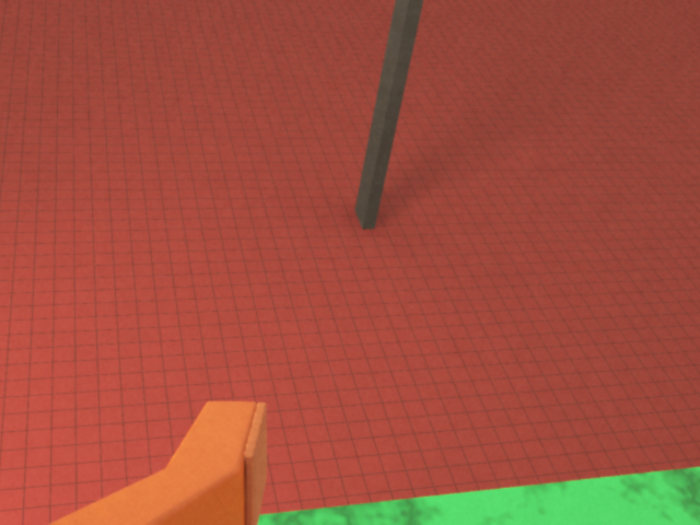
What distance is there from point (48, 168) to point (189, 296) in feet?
1.898

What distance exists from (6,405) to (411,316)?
0.853 meters

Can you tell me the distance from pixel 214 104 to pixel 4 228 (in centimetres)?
79.0

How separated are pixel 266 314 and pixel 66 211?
561 millimetres

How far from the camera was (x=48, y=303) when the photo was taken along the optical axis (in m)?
1.816

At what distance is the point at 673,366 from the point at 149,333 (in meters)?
1.139

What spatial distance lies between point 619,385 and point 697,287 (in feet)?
1.587

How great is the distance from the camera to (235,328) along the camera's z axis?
6.052 feet

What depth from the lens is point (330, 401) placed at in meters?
1.726

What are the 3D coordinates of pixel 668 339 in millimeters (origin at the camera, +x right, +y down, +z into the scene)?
(732, 177, 2040)

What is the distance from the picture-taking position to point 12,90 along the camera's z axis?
244.7 cm

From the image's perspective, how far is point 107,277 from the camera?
1907 millimetres

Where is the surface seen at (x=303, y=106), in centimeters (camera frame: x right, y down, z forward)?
(-13.8, -46.3, 263.0)

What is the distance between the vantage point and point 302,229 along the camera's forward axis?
2.153m

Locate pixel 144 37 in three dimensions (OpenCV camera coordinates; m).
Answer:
(-0.654, -0.717, 2.822)

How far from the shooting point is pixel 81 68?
8.541 feet

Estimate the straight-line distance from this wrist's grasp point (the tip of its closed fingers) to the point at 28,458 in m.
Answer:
1.501

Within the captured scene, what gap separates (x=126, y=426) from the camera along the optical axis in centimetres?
160.2

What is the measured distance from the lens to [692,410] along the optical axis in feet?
6.126
